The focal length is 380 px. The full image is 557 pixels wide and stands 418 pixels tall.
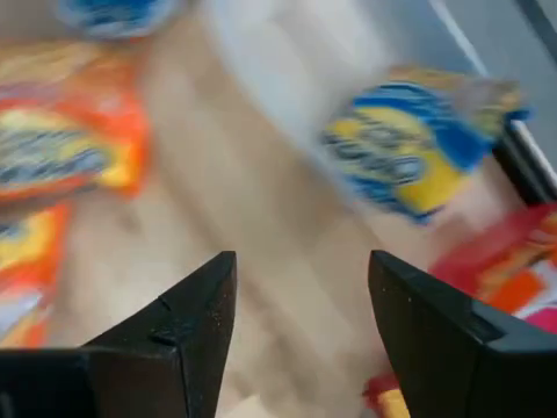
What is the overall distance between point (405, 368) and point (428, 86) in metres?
0.21

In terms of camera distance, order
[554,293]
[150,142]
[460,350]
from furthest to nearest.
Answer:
[150,142]
[554,293]
[460,350]

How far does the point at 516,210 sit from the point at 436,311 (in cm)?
30.8

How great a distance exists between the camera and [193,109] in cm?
29.0

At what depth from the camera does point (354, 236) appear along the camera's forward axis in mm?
301

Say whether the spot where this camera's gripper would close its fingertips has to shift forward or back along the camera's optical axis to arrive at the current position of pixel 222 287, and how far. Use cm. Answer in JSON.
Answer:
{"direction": "back", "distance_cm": 2.6}

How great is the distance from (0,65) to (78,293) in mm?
158

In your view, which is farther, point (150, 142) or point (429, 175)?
point (150, 142)

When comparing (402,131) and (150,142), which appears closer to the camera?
(402,131)

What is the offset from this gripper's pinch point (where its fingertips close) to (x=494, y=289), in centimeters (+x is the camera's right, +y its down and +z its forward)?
(12.0, 3.0, 11.6)

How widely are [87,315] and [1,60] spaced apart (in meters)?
0.18

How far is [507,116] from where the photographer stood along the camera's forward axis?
21.3cm

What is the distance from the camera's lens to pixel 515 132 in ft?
1.03

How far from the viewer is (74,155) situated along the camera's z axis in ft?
0.81

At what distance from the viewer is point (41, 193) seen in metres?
0.25

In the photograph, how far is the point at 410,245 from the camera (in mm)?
307

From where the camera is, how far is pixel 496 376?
56 mm

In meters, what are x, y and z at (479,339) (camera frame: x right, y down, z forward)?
(0.032, 0.021, 0.061)

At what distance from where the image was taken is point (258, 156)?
0.968ft

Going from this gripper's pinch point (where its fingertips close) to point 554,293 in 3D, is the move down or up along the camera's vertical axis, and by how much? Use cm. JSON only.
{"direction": "down", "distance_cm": 2.6}

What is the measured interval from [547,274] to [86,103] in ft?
0.96

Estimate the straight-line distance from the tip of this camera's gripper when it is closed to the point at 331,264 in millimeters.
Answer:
191

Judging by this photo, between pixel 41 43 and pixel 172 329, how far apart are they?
0.889 ft

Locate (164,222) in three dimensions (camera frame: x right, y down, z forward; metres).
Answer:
(-0.085, 0.010, 0.280)

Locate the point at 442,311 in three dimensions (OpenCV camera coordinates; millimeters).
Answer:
(30, 19, 70)

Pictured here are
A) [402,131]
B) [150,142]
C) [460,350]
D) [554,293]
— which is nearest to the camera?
[460,350]

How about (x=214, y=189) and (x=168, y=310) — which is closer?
(x=168, y=310)
